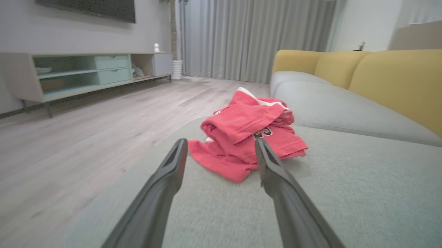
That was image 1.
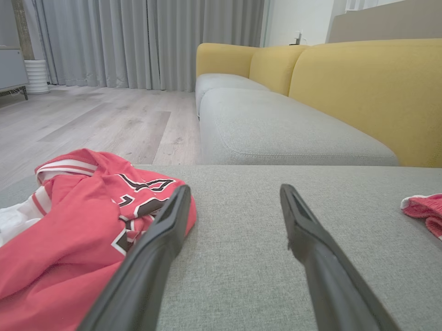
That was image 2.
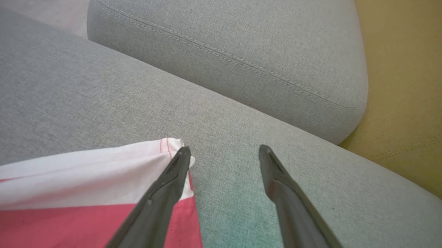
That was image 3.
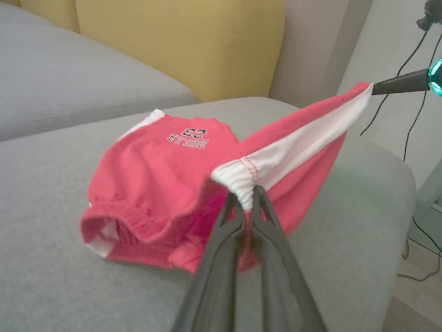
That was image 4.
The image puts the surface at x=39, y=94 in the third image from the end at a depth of nine feet.
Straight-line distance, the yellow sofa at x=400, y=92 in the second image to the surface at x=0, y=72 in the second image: nine feet.
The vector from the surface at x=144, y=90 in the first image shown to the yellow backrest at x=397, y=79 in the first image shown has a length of nine feet.
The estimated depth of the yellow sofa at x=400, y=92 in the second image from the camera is two feet.
